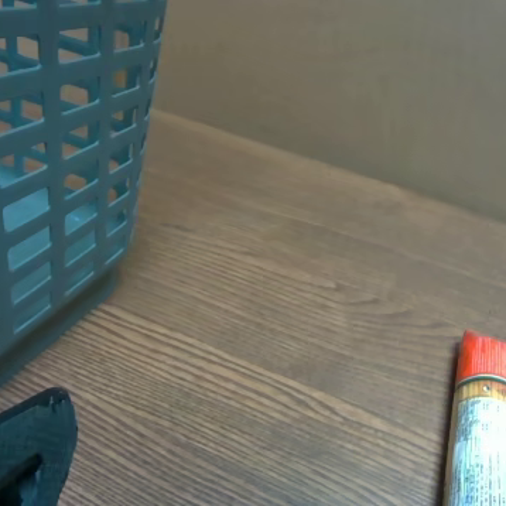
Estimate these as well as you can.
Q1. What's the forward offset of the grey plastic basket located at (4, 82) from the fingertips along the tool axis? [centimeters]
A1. About 11.0 centimeters along the axis.

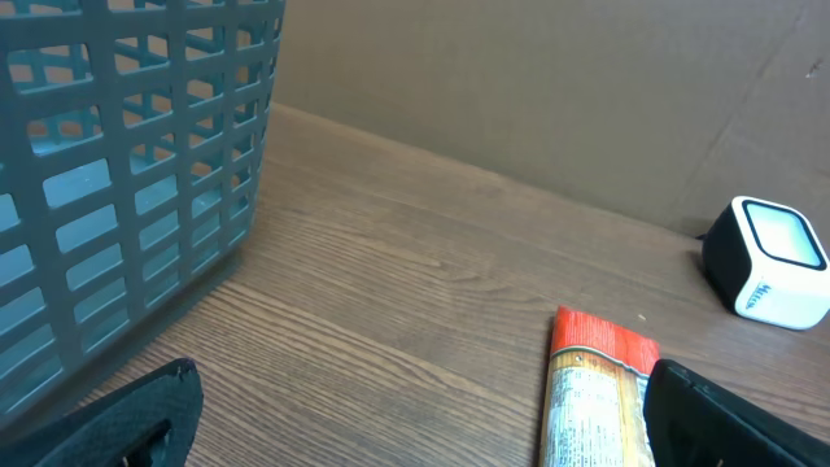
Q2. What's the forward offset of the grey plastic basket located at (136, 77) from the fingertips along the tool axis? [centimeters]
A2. About 11.0 centimeters along the axis.

